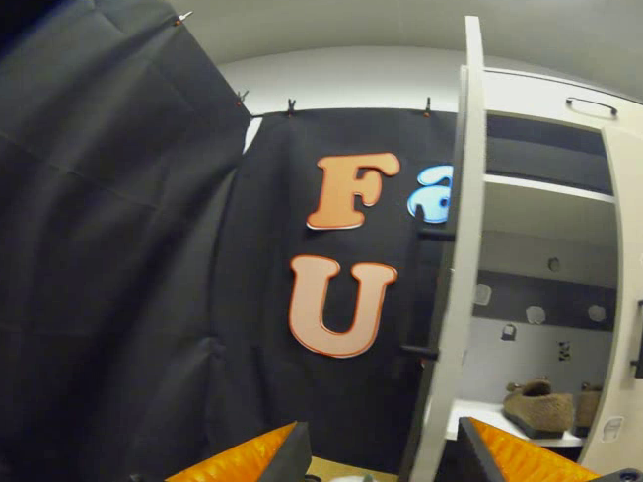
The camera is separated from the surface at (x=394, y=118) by 44.0 in.
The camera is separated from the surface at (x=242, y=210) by 43.1 in.
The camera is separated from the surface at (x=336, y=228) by 39.8 in.
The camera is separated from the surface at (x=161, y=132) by 30.5 in.
